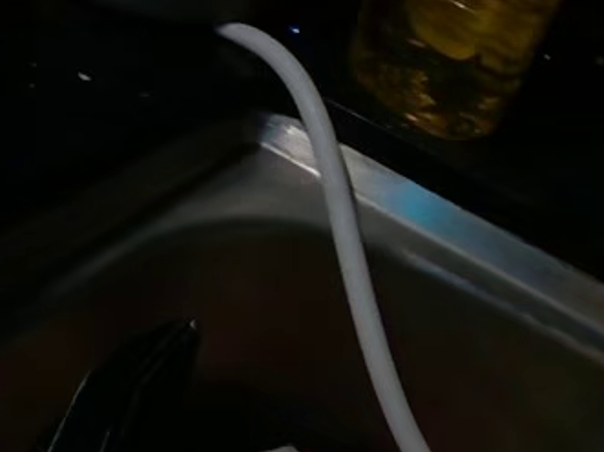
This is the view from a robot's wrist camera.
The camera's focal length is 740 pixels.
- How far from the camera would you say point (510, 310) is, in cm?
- approximately 29.1 centimeters
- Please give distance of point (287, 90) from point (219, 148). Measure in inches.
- approximately 1.6 inches
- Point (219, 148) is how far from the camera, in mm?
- approximately 306 millimeters
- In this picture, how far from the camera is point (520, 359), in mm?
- approximately 293 millimeters
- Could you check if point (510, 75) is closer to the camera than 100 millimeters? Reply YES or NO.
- NO
